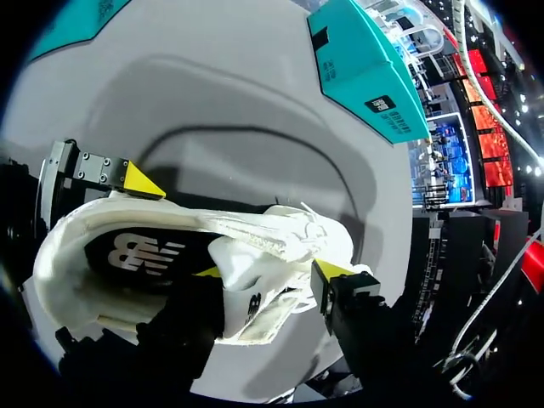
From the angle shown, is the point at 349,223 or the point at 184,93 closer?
the point at 184,93

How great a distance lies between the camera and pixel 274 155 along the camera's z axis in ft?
0.72

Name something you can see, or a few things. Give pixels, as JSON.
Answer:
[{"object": "tongue", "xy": [242, 259]}]

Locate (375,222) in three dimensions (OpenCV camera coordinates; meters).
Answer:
(0.231, 0.062, 0.370)

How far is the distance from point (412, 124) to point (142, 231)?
1.734ft

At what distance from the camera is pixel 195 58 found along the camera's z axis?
0.16 m

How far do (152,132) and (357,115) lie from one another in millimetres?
382

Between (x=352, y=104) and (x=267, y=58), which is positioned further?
(x=352, y=104)

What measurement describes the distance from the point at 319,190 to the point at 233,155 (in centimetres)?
13.6

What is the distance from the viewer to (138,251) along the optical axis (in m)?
0.10

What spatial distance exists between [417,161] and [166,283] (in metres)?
4.87

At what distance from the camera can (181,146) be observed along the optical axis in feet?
0.51

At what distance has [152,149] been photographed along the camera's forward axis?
5.46 inches

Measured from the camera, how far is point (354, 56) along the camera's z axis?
21.3 centimetres

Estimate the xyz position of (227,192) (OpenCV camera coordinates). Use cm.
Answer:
(-5.0, -0.3, 18.2)

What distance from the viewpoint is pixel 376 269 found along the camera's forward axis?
15.06 inches

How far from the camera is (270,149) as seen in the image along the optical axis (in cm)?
21.6

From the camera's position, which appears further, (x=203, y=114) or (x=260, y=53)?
(x=260, y=53)
